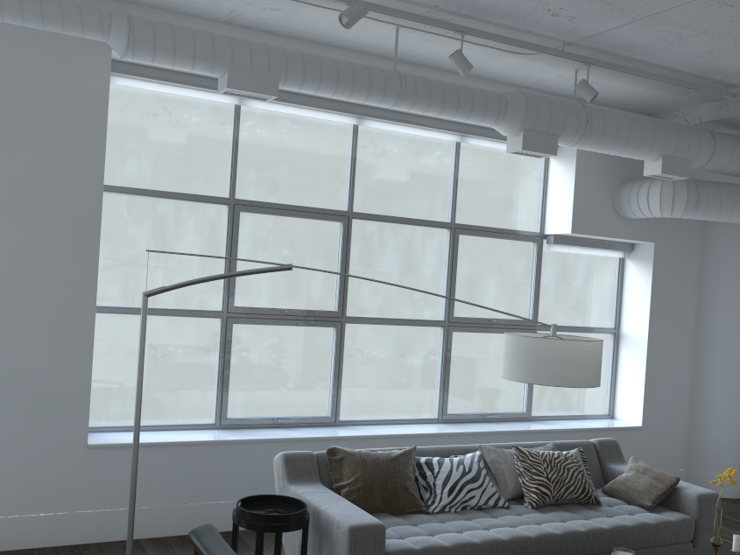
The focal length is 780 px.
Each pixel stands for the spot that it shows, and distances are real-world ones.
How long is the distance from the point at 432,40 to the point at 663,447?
13.5 feet

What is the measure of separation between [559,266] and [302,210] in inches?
905

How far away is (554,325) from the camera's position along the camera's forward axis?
11.5ft

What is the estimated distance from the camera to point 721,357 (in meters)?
6.86

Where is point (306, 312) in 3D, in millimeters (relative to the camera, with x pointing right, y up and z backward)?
(-451, -254, -5538)

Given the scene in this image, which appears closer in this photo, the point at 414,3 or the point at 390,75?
the point at 414,3

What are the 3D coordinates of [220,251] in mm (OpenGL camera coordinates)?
(-3884, 669, -20022)

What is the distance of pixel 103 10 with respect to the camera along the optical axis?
3907 millimetres

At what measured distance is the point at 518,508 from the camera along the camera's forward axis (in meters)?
4.52

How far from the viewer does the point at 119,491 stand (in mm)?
4624

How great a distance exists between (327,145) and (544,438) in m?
18.0

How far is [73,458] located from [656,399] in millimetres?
4797

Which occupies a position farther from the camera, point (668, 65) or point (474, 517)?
point (668, 65)

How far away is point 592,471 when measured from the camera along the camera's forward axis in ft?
17.1

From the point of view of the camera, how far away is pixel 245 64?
4.22 meters

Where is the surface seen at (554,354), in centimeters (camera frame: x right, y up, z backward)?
(78, -33, -331)

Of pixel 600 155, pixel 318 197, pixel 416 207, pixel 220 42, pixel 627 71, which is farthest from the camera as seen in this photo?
pixel 416 207

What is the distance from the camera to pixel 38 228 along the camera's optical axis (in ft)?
14.4

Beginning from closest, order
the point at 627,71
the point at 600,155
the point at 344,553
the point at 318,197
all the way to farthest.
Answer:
the point at 344,553 < the point at 627,71 < the point at 600,155 < the point at 318,197

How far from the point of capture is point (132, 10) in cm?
460

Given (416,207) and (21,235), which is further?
(416,207)

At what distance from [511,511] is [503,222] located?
2330cm

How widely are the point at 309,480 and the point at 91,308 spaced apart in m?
1.63
